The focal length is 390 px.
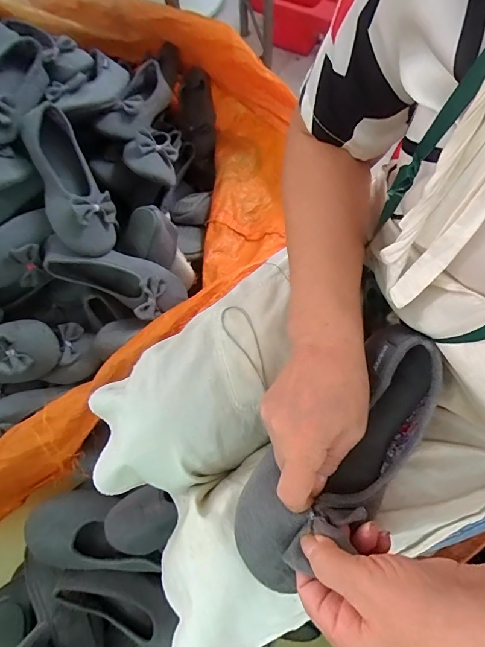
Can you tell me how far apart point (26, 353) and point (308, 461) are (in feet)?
1.770

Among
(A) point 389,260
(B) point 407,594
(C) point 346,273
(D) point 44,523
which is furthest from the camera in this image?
(D) point 44,523

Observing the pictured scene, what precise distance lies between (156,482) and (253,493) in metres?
0.105

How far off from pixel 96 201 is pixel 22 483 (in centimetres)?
45.5

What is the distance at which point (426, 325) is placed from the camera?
28.8 centimetres

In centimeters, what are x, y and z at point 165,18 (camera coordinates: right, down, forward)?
(-17.8, -70.7, 89.6)

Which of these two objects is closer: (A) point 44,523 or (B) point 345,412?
(B) point 345,412

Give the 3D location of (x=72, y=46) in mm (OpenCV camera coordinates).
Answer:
(-340, -554, 772)

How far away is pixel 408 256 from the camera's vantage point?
258 mm

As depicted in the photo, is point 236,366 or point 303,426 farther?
point 236,366

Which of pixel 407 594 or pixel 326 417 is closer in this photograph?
pixel 407 594

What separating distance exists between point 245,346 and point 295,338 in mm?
66

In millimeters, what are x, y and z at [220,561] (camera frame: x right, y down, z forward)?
(-17, 188, 306)

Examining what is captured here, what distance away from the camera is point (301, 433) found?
10.57 inches

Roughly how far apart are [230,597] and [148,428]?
0.145 metres

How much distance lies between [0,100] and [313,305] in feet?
2.110

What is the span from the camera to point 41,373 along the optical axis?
65.7 centimetres

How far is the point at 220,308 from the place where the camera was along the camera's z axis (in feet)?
1.289

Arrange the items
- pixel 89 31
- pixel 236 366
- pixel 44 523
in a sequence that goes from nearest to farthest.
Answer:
pixel 236 366 → pixel 44 523 → pixel 89 31

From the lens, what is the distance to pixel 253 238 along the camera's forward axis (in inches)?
29.03

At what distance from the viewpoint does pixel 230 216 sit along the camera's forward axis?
0.741 metres

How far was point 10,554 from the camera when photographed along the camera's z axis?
71.4 cm

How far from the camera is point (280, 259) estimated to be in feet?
1.432
